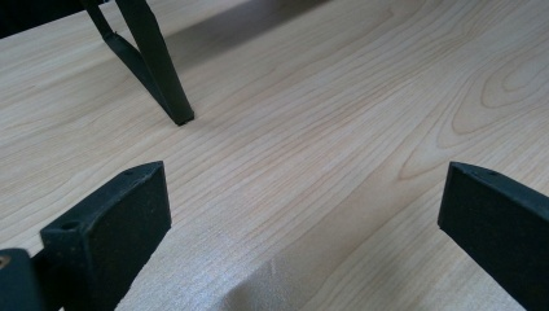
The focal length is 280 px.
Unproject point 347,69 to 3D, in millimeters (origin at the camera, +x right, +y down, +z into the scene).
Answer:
(51, -61, 197)

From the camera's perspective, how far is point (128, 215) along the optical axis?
2.75 inches

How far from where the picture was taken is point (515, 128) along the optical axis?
14.4 cm

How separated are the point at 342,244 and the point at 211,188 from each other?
6.9cm

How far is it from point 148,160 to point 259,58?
0.378 ft

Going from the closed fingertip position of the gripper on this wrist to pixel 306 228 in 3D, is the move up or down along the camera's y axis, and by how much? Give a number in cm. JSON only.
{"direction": "down", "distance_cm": 2.4}

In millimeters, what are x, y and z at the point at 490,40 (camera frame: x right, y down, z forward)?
(153, -82, 198)

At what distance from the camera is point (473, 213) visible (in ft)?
0.247

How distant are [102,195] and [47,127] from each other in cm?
17.9

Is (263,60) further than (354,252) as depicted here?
Yes

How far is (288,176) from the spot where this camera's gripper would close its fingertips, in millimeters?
30

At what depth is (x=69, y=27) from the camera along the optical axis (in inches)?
12.41

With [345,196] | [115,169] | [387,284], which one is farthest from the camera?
[115,169]

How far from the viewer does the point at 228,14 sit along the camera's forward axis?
284mm

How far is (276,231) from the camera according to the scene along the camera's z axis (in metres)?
0.124

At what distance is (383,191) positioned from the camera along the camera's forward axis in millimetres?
130

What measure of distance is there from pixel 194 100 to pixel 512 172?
0.185 meters

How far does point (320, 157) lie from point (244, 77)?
96 millimetres

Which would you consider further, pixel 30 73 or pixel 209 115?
pixel 30 73

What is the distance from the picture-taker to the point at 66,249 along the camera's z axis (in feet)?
0.183

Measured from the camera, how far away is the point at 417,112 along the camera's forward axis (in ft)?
0.528

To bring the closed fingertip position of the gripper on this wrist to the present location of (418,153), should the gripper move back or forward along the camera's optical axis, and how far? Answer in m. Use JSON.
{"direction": "forward", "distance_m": 0.028}

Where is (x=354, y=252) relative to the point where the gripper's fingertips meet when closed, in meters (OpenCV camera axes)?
(0.023, 0.031, 0.000)

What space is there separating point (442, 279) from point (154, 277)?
0.372ft

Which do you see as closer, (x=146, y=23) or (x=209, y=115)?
(x=146, y=23)

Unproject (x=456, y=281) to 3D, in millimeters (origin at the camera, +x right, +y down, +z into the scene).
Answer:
(67, 46, 102)

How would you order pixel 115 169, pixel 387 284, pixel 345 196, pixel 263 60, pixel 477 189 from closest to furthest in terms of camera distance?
pixel 477 189 → pixel 387 284 → pixel 345 196 → pixel 115 169 → pixel 263 60
